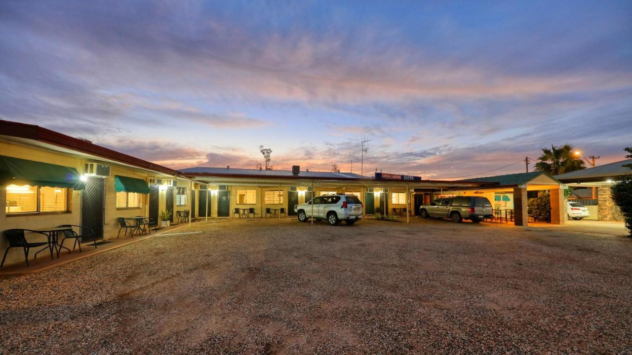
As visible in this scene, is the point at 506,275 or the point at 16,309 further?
the point at 506,275

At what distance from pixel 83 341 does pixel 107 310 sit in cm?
93

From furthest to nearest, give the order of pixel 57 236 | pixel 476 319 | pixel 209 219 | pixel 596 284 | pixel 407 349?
pixel 209 219 > pixel 57 236 > pixel 596 284 > pixel 476 319 > pixel 407 349

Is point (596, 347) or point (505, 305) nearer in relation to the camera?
point (596, 347)

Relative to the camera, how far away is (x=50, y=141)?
5668 millimetres

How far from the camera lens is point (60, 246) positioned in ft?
23.2

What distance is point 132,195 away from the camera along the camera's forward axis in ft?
39.0

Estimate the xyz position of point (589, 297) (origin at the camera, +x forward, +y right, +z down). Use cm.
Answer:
(445, 463, 202)

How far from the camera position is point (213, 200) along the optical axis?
19.9m

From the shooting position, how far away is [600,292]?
4676 millimetres

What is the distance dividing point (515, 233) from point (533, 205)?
902 cm

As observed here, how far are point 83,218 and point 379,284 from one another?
9676 millimetres

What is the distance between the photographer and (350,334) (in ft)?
10.6

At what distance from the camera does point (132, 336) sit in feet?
10.5

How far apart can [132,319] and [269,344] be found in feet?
6.82

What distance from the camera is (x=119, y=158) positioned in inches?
327

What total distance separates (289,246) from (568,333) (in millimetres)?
6894

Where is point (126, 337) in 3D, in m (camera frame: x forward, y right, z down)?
(3.16, -2.28, 1.93)

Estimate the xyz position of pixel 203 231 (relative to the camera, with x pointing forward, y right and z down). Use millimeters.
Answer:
(12320, -5260, 2532)

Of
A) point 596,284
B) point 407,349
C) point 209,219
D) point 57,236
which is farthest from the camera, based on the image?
point 209,219

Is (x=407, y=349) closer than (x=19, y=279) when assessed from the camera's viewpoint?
Yes

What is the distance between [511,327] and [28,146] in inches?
417

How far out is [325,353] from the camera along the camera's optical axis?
284cm
